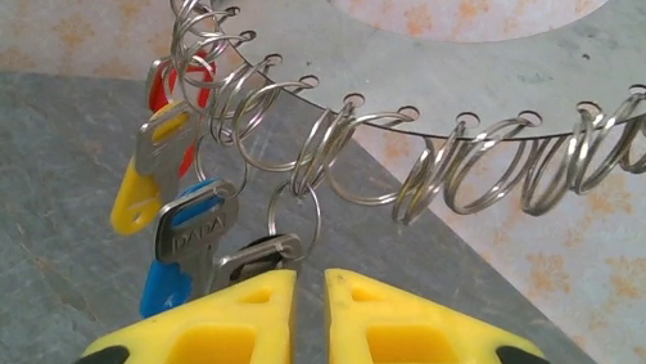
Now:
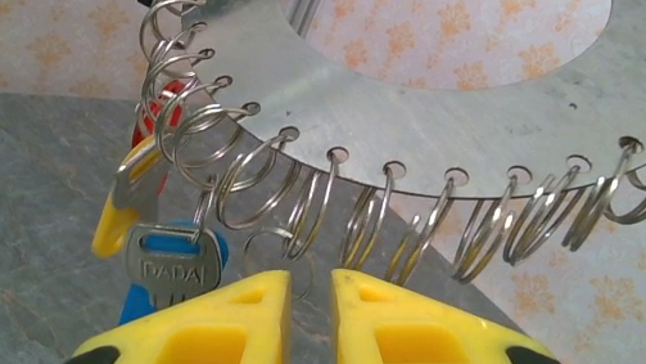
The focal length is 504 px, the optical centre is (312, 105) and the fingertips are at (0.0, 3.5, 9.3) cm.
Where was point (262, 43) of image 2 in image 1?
[285, 1]
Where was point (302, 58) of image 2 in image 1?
[323, 14]
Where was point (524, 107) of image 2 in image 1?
[537, 58]
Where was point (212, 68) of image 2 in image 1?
[237, 24]
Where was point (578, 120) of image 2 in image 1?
[590, 69]
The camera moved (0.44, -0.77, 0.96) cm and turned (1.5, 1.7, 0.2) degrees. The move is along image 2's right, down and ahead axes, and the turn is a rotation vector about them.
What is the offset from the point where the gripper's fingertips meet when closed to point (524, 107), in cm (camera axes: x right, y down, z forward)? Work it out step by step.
Same point in image 1: (537, 58)
Lens distortion: small
Without the rotation = (537, 58) rotated by (-1.5, -1.7, -0.2) degrees = (519, 71)
Disparity in y = 71 - 107 = -36 px
Pixels from centre = 71 - 105 = -34 px
Depth = (focal length × move down - pixels from centre × move ahead) / disparity = (504 × (-0.77) - (-34) × 0.96) / (-36) = (-388.08 - (-32.64)) / (-36) = -355.44 / (-36) = 9.9 cm
Right of the camera = (x - centre x) × depth / focal length = (524 - 312) × 9.9 / 504 = 4.2 cm
Down from the camera = (y - centre y) × depth / focal length = (107 - 105) × 9.9 / 504 = 0.0 cm
From the fingertips = (right, down, depth) - fingertips = (4.2, 0.0, 9.9) - (0.0, 3.5, 9.3) = (4.2, -3.5, 0.6) cm
Would the fingertips close on that exact spot? no
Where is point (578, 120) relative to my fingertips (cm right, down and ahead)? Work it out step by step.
Same point in image 1: (590, 69)
Lens distortion: small
Without the rotation = (590, 69) rotated by (-1.5, -1.7, -0.2) degrees = (570, 82)
Disparity in y = 82 - 120 = -38 px
Pixels from centre = 82 - 105 = -23 px
Depth = (focal length × move down - pixels from centre × move ahead) / disparity = (504 × (-0.77) - (-23) × 0.96) / (-38) = (-388.08 - (-22.08)) / (-38) = -366 / (-38) = 9.6 cm
Right of the camera = (x - centre x) × depth / focal length = (578 - 312) × 9.6 / 504 = 5.1 cm
Down from the camera = (y - centre y) × depth / focal length = (120 - 105) × 9.6 / 504 = 0.3 cm
From the fingertips = (right, down, depth) - fingertips = (5.1, 0.3, 9.6) - (0.0, 3.5, 9.3) = (5.1, -3.2, 0.3) cm
Would the fingertips close on that exact spot? no
